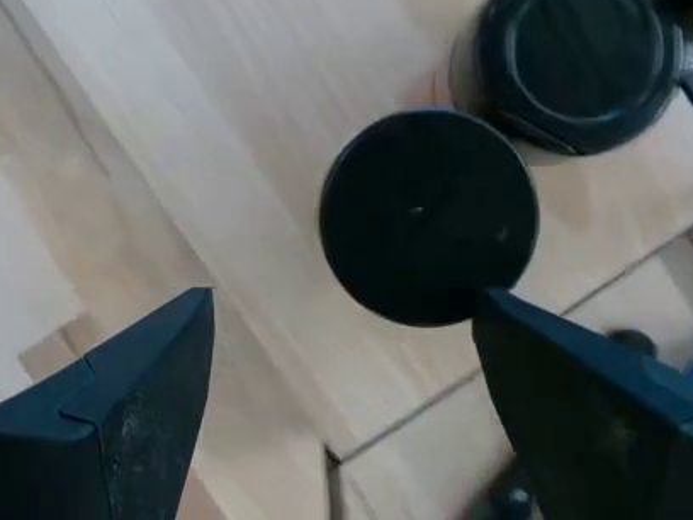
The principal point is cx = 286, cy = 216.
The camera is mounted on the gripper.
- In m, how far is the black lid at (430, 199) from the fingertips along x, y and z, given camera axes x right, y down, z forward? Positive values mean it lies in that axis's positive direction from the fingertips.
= (0.016, -0.022, -0.001)
